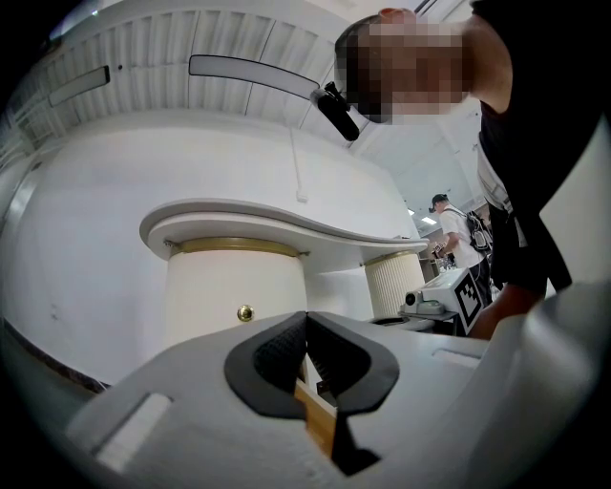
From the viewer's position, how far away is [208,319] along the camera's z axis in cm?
20.3

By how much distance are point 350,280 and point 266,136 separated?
1.638 metres

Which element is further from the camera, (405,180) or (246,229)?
(405,180)

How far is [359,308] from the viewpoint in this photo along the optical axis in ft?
2.988

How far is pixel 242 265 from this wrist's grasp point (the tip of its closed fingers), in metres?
0.195

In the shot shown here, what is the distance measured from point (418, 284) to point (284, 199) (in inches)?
39.45

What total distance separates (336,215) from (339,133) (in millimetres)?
1492

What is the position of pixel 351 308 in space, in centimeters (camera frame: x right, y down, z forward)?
(30.9, 44.8, 88.5)

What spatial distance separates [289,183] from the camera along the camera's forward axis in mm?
1169

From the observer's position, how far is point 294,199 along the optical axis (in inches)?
44.04

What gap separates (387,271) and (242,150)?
4.678 feet

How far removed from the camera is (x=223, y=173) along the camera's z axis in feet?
3.065

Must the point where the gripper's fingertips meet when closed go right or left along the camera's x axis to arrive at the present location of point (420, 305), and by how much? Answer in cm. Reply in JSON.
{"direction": "right", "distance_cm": 16.6}

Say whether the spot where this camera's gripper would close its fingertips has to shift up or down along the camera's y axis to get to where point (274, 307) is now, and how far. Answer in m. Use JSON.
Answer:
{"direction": "down", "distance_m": 0.077}

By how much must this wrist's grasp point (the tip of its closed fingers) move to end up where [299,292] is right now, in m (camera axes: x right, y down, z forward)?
(-0.023, 0.072, 0.234)

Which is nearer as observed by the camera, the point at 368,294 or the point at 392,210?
the point at 368,294

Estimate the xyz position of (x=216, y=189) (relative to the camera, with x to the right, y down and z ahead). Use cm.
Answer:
(-60.8, -35.8, 86.2)

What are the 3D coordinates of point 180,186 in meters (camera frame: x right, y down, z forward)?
(-0.834, -0.371, 0.755)

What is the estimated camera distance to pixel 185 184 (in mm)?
774

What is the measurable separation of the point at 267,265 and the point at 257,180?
964 mm

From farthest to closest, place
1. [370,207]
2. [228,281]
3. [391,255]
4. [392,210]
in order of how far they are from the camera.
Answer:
1. [392,210]
2. [370,207]
3. [391,255]
4. [228,281]

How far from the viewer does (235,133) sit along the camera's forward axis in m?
1.157

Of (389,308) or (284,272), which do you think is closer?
(284,272)

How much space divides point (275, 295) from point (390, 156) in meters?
3.070

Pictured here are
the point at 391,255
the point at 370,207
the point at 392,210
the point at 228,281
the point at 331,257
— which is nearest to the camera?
the point at 228,281

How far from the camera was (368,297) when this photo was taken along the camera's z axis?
38.61 inches

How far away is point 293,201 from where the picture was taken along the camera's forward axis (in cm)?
110.8
